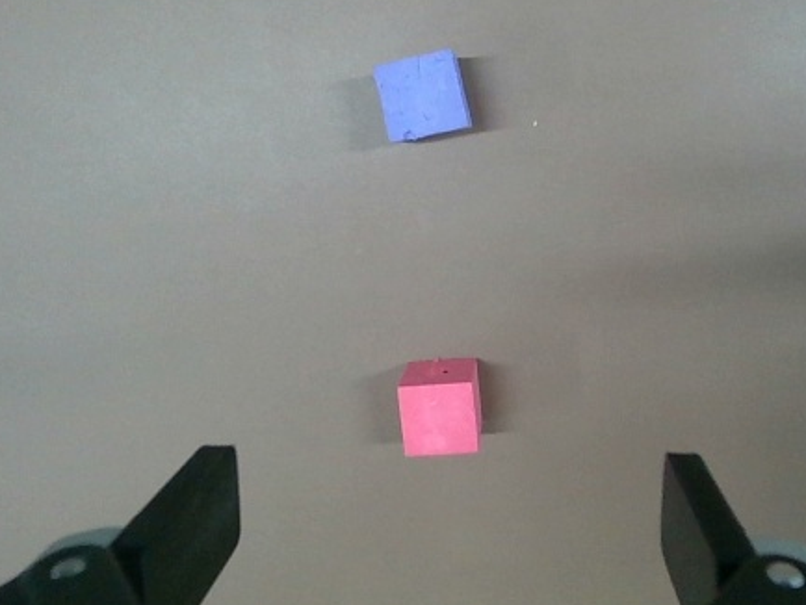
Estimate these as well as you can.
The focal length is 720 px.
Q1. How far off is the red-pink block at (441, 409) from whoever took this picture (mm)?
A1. 574 millimeters

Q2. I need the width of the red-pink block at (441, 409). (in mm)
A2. 65 millimeters

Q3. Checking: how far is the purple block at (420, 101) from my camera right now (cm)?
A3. 54.5 centimeters

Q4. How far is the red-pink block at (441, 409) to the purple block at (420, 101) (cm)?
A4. 24.3 centimeters

